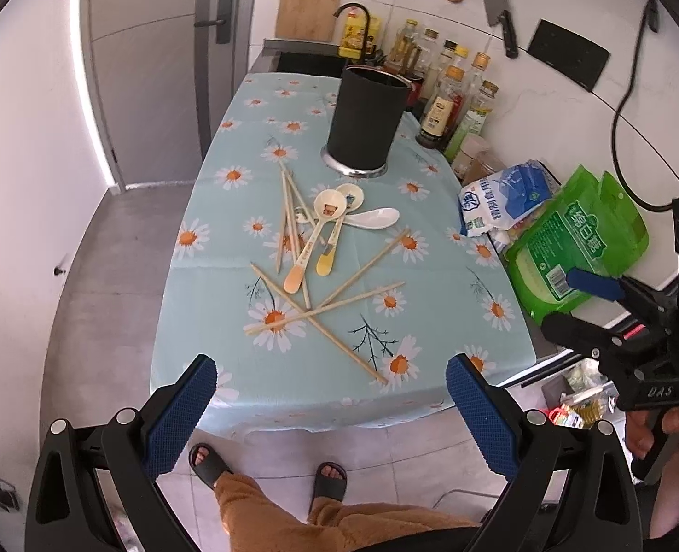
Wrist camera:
Find the depth of pixel (341, 487). (in cm)
Answer: 84.5
Need depth of pixel (156, 214) from the camera. (in cm)
Answer: 139.5
How far does pixel (369, 88) sit from pixel (95, 285) in cm?
Answer: 152.4
For this image, is pixel (219, 60) less than 54 centimeters away from the camera?
Answer: no
Please tell me the depth of pixel (369, 88) as seen from the camera. (in cm)
Answer: 32.6
Can you estimate how far pixel (156, 214) is from pixel (278, 79) in cm?
Answer: 117.4
